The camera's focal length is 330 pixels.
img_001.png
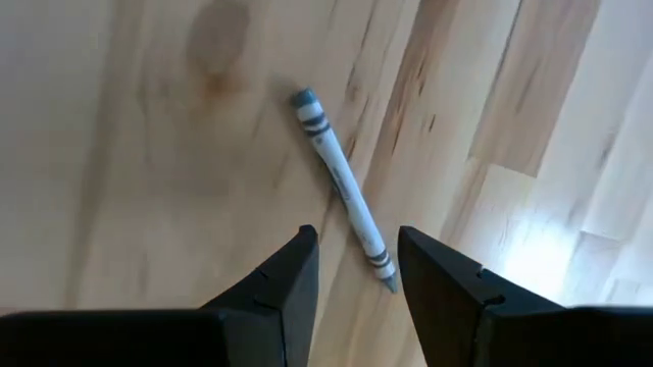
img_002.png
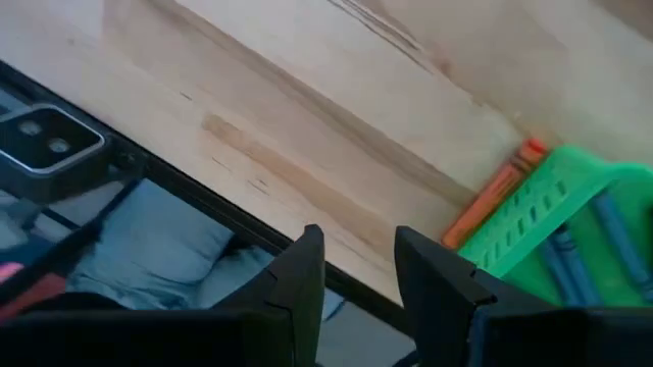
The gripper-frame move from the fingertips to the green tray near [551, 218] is 7 centimeters right, 0 centimeters up and 1 centimeter forward.
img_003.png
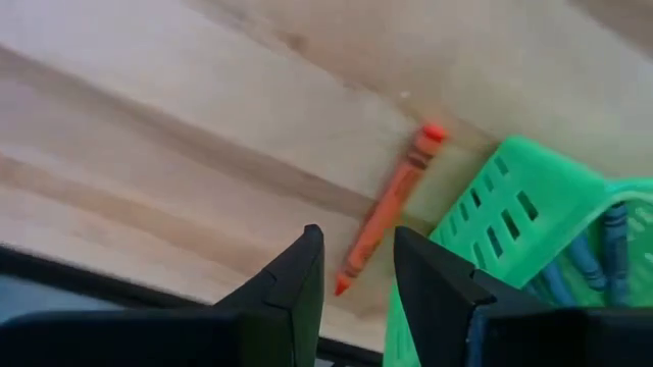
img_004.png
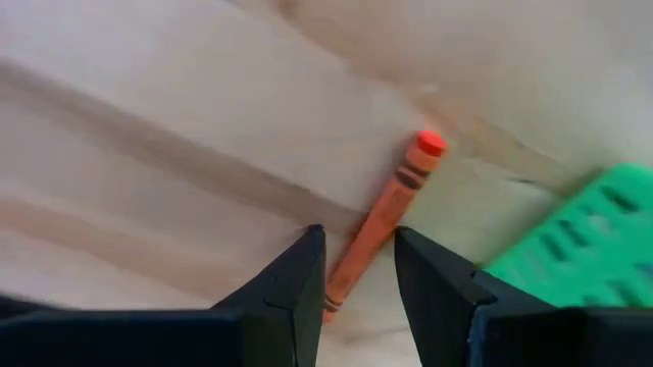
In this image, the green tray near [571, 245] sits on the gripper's right.
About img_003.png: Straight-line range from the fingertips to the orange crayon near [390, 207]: 3 centimeters.
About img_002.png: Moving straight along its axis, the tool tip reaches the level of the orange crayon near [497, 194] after 6 centimeters.
